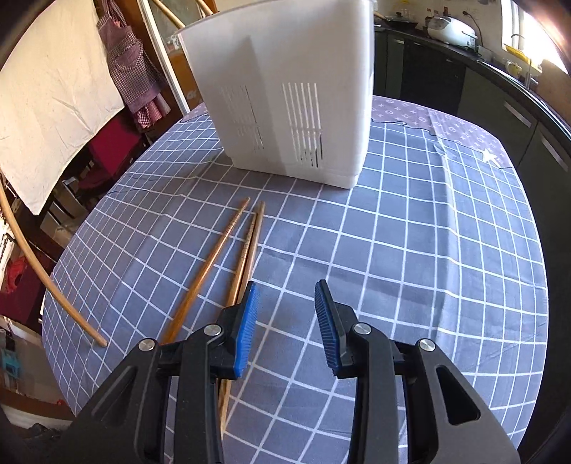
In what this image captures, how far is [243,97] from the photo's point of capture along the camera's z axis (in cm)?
14.2

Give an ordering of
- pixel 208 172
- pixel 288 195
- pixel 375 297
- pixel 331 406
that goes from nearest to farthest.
pixel 331 406
pixel 375 297
pixel 288 195
pixel 208 172

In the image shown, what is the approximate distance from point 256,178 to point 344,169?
90 mm

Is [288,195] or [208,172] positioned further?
[208,172]

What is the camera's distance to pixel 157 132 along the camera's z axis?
1.160 m

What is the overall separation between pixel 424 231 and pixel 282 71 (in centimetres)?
15.7

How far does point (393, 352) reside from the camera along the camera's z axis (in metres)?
0.067

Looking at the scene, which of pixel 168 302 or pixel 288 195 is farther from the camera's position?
pixel 288 195

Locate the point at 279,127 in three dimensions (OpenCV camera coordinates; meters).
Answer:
(-0.003, -0.084, 0.156)

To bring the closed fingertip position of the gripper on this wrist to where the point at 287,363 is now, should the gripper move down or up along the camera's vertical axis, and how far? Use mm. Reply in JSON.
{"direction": "down", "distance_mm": 42}

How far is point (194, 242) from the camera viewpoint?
0.599 ft

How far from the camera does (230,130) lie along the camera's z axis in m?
0.179

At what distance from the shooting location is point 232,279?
15.8 cm

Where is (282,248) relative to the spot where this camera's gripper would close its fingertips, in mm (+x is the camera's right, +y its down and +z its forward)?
(-2, -27, 35)

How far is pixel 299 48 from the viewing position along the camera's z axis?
93 mm

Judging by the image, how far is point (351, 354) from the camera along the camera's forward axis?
0.229ft

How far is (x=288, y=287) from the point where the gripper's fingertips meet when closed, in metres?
0.018

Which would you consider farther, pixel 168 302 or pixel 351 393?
pixel 168 302

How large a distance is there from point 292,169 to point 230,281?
112mm

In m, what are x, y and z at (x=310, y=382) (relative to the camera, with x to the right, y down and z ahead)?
(0.016, 0.089, 0.111)

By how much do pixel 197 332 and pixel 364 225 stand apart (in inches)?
5.47

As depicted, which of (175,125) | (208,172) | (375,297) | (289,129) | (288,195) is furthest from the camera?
(175,125)

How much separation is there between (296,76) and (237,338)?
0.482ft

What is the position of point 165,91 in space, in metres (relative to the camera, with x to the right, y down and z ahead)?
(-0.654, -0.792, 0.887)

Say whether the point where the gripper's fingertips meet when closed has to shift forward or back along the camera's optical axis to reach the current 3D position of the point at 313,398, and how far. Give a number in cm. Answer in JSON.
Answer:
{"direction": "back", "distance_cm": 2.5}

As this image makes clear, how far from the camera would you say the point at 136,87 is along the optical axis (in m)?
0.763

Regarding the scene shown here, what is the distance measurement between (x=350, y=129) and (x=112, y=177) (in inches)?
51.68
